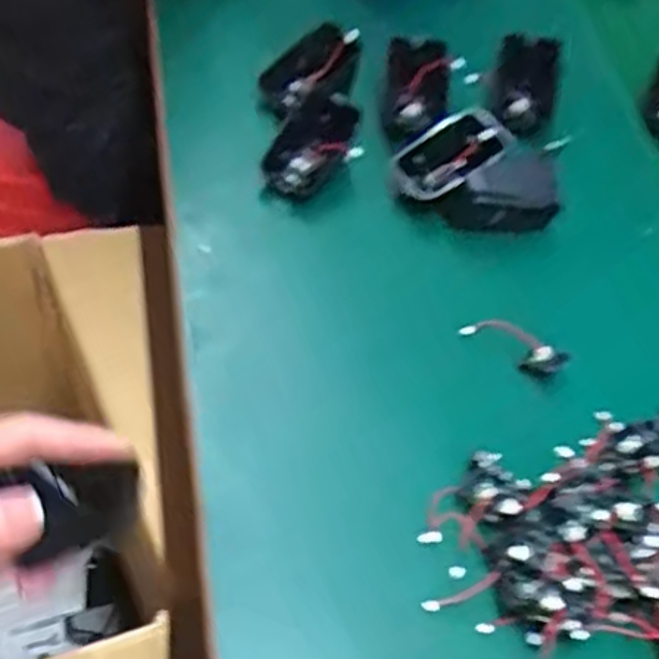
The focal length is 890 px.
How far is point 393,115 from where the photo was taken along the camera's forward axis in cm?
65.6

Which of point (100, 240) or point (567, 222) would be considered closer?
point (567, 222)

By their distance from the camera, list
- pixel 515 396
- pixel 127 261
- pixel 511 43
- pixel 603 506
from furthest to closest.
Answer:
1. pixel 127 261
2. pixel 511 43
3. pixel 515 396
4. pixel 603 506

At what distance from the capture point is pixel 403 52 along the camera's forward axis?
25.77 inches

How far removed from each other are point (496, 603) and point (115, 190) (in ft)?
2.058

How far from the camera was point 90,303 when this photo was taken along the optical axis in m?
0.742

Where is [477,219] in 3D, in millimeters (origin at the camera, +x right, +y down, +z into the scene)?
(90, -65, 597)

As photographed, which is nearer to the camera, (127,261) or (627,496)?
(627,496)

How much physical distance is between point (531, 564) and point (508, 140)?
281 mm

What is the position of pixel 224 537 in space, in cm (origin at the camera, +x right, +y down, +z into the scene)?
(-5.4, 10.6, 44.3)

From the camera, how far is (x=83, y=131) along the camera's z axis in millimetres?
829

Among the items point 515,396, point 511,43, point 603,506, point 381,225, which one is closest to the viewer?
point 603,506

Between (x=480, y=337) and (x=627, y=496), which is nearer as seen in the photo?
(x=627, y=496)

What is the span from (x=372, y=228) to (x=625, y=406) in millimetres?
188

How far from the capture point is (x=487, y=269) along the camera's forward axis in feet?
1.919

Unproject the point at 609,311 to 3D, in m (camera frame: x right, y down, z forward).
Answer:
(0.168, -0.007, 0.579)

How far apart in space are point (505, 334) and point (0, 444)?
1.004ft

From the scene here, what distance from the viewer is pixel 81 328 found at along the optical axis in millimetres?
756

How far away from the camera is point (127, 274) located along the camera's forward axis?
0.745 m

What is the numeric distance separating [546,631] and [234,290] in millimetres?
271

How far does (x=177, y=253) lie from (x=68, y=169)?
37.4 cm

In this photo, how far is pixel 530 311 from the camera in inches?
22.29

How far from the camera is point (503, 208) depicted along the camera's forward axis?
59.5 centimetres
